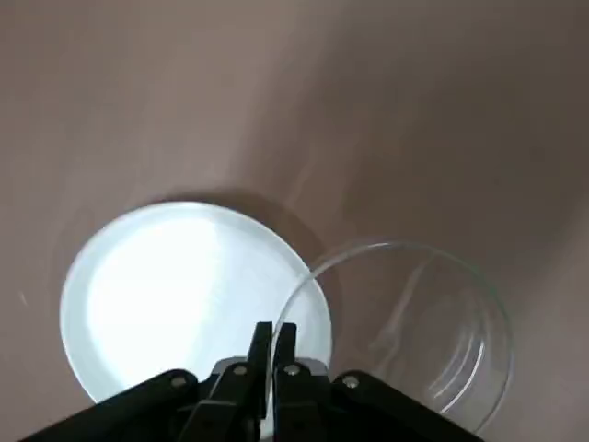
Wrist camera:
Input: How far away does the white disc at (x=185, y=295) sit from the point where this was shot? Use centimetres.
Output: ~25.6cm
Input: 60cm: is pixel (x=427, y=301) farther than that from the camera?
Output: Nope
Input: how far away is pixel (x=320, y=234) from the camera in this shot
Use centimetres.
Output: ~24.7cm
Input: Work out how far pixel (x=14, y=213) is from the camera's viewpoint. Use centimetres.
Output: ~24.9cm
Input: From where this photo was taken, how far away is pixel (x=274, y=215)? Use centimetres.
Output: ~24.5cm
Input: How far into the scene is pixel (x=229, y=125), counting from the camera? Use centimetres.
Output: ~23.4cm
